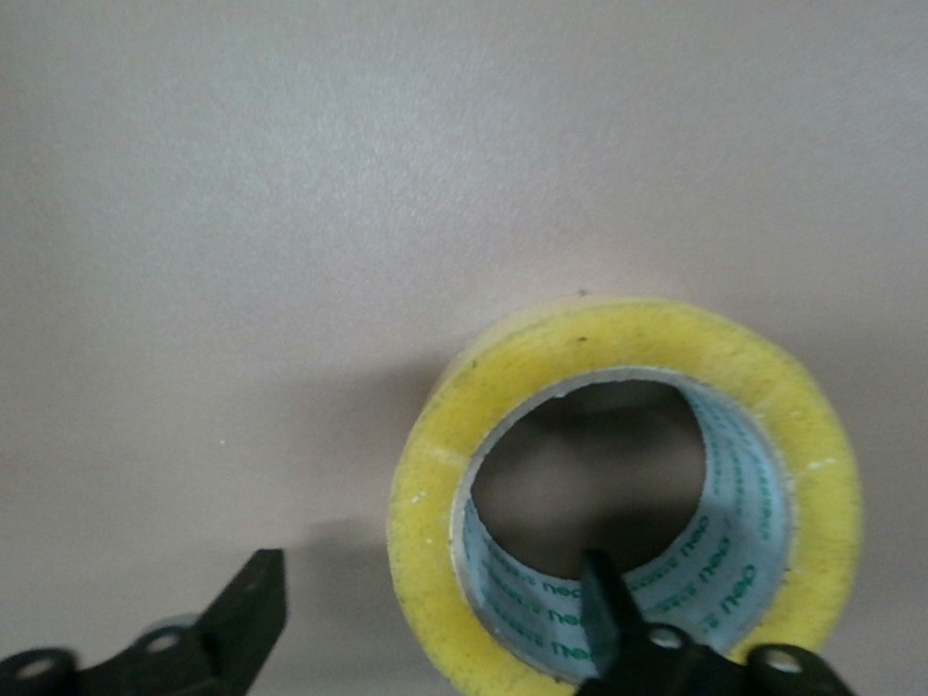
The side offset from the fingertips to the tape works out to 0.08 m to the right.
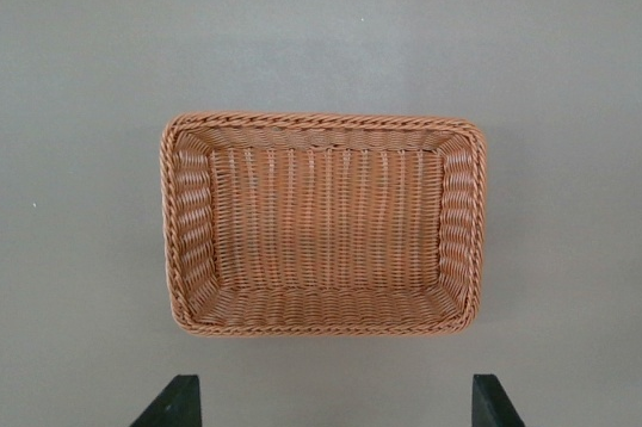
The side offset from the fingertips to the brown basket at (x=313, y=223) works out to 0.05 m to the left.
